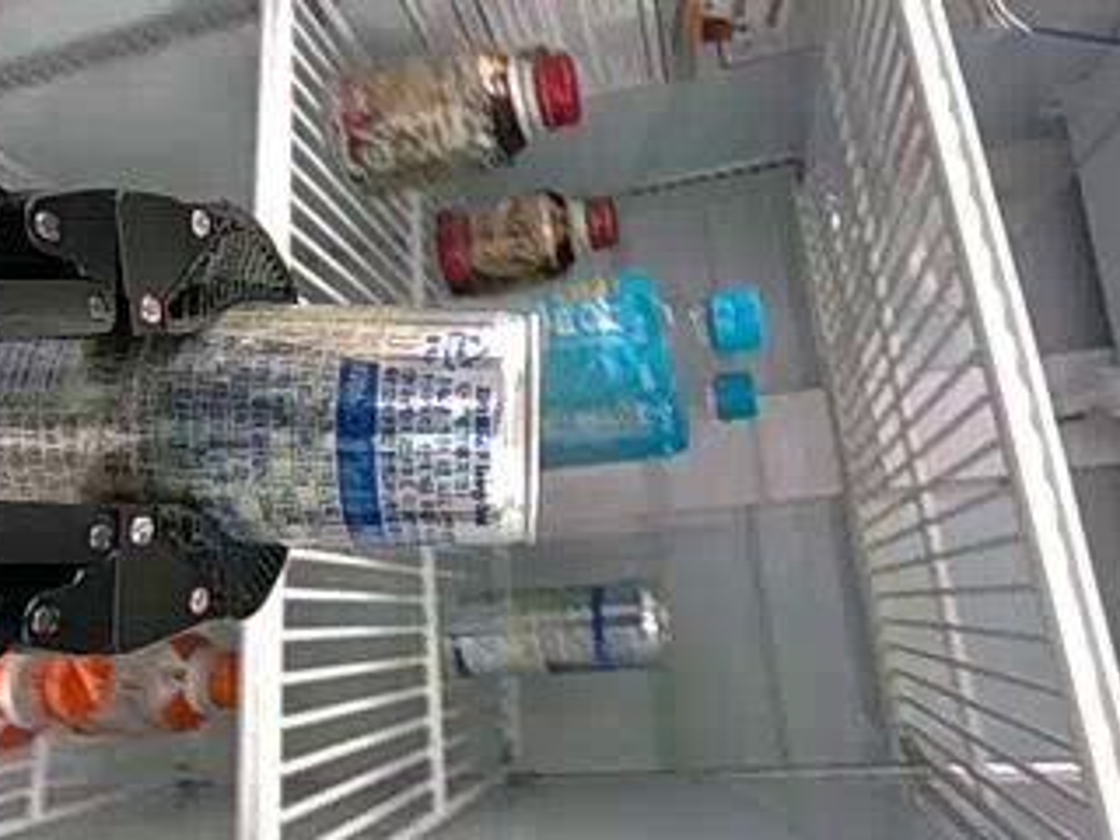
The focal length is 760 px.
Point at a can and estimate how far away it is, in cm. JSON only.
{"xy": [323, 421], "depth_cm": 14.7}
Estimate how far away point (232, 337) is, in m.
0.15
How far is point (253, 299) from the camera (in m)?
0.17
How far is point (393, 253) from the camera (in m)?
0.48
